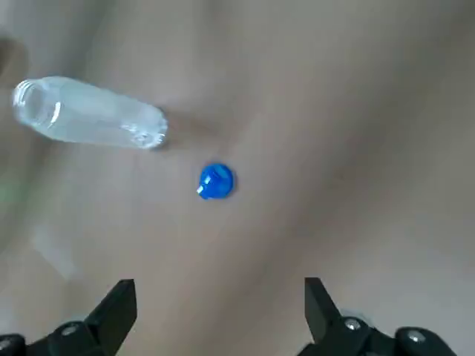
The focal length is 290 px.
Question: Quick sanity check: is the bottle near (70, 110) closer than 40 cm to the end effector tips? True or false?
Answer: true

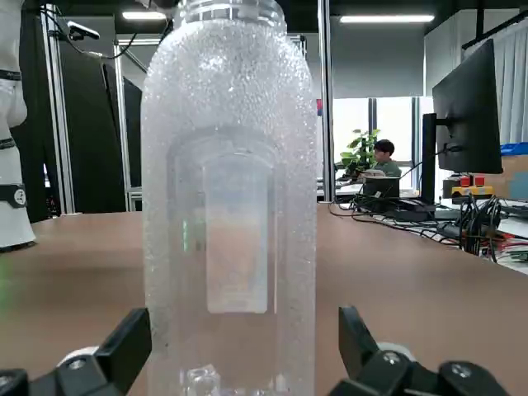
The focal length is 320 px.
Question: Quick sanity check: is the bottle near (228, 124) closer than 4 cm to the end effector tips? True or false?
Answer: false

